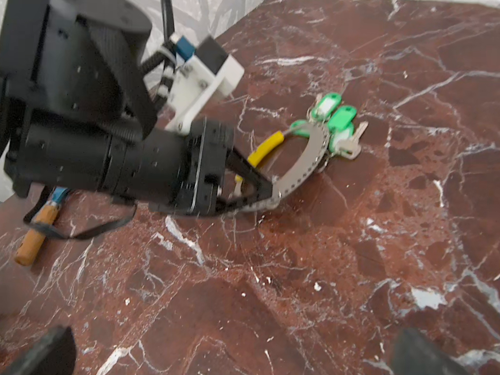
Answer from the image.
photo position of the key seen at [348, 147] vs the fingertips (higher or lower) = higher
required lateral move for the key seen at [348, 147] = right
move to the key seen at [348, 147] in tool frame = 131 mm right; 60 mm down; 251 mm forward
